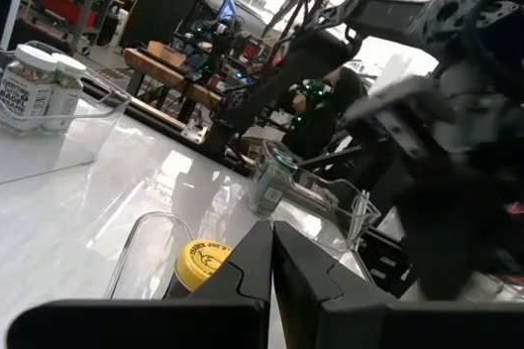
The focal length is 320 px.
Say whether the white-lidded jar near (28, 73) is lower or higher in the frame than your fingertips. higher
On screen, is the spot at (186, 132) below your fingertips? no
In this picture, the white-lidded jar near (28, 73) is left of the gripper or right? left
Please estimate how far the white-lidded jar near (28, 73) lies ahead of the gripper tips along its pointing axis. 0.326 metres
